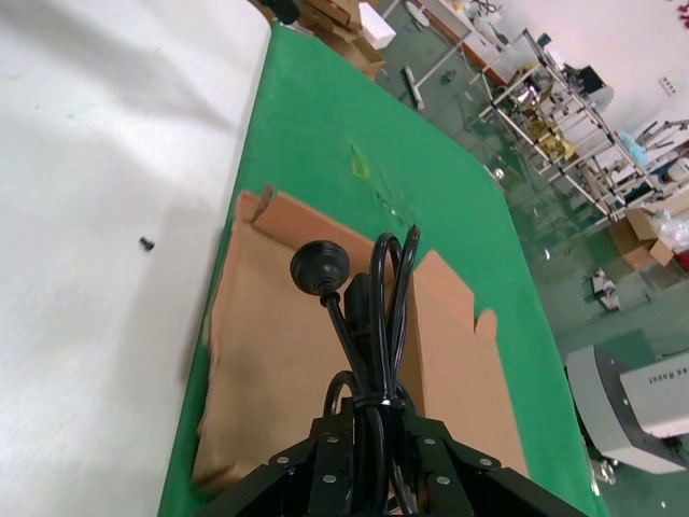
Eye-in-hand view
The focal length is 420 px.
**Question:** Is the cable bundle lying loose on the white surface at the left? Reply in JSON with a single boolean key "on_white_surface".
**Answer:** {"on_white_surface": false}

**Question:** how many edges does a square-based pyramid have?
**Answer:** 8 edges

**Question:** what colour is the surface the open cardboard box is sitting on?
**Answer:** Green

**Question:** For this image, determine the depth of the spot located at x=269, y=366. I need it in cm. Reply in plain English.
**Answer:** About 35.7cm from the camera.

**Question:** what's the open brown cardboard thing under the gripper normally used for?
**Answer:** It's normally used for packing, storing or shipping items.

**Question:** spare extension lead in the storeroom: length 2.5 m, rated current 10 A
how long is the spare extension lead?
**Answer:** 2.5 m

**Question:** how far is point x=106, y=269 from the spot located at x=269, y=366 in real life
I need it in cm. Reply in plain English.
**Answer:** Somewhere around 14.9cm.

